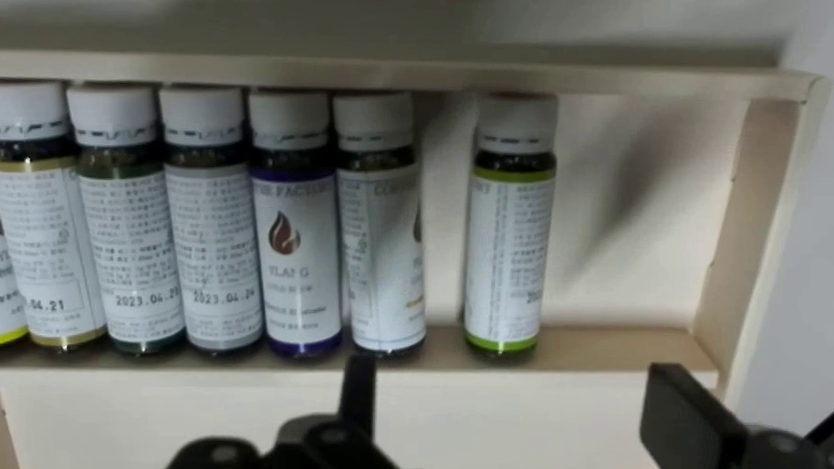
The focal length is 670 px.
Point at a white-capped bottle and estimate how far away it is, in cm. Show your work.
Pixel: (378, 171)
Edge pixels: (373, 94), (390, 356)
Size in pixels = sqrt((390 - 373)^2 + (356 - 94)^2) = 263 px
True size: about 7.8 cm
Distance = focal length * true size / size in pixels = 670 * 7.8 / 263 = 19.9 cm
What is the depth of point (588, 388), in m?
0.218
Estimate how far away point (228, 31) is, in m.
0.188
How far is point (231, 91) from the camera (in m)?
0.177
